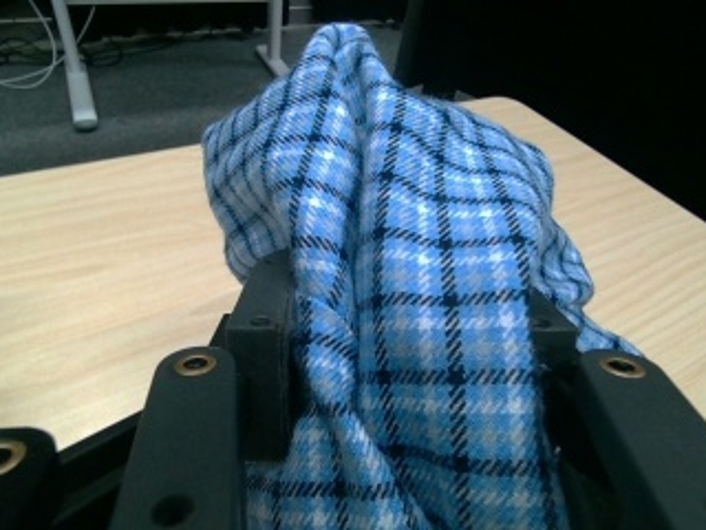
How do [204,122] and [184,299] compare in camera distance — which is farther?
[204,122]

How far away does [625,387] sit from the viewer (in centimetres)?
6.3

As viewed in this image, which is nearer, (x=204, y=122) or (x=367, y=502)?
(x=367, y=502)

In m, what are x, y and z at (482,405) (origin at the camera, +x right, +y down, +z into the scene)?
(0.018, 0.020, 0.068)

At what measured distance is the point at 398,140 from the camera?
76mm

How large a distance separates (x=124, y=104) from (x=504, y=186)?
5.872 ft

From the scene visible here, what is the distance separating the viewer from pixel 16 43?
5.704 ft

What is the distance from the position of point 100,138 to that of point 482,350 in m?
1.636

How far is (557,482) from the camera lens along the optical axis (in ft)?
0.229

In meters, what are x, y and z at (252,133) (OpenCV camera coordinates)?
(-0.019, -0.025, 0.091)

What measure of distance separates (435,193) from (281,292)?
1.20 inches

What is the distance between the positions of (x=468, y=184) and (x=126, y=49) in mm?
2206

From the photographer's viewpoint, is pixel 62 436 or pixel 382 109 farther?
pixel 62 436

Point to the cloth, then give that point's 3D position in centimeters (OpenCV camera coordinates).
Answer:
(400, 274), at (0.7, 0.1, 6.8)

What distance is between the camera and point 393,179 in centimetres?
7.3

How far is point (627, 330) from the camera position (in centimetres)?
31.1

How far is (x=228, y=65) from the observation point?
1918 millimetres

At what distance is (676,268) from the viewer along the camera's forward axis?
367 mm
